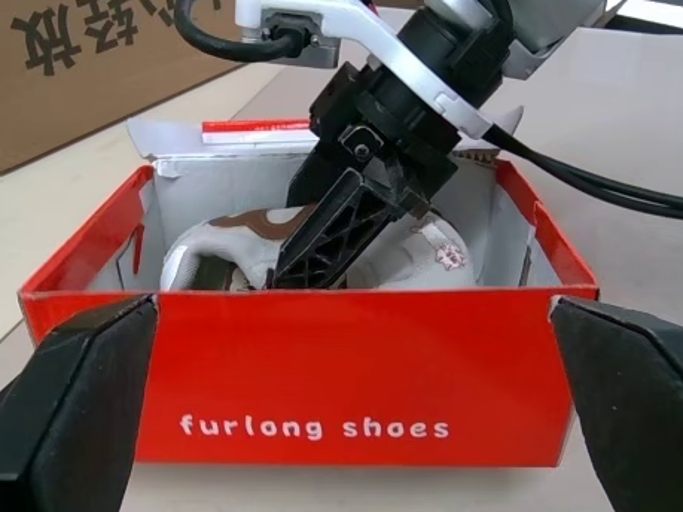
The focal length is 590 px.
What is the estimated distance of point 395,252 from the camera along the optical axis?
25.8 centimetres

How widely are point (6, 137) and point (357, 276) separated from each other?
0.345 meters

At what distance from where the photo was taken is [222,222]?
272mm

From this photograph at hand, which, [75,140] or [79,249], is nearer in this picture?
[79,249]

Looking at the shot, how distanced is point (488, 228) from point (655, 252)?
5.00 inches

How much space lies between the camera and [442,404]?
0.191 m

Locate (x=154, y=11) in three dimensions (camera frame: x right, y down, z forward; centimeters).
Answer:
(-15.8, -20.7, 49.3)

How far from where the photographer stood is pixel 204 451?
0.685 feet

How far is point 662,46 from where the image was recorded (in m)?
0.582

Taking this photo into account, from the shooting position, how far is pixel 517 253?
252mm

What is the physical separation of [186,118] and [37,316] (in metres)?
0.363

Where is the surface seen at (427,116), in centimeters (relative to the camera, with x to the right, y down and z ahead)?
(3.4, -5.5, 23.7)

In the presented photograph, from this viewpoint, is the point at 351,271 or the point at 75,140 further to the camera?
the point at 75,140

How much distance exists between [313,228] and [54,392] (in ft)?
0.564

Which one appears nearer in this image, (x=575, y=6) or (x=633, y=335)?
(x=633, y=335)

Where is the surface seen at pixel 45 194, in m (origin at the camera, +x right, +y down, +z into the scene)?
(-0.227, -0.048, 0.437)

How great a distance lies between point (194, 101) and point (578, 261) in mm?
425

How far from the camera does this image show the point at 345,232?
0.231m

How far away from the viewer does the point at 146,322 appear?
9.5 centimetres

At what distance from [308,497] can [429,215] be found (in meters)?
0.136

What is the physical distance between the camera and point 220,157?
304 millimetres

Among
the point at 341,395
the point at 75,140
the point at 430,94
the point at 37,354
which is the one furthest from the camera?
the point at 75,140

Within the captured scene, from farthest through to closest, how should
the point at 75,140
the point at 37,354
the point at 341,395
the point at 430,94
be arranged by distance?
the point at 75,140
the point at 430,94
the point at 341,395
the point at 37,354
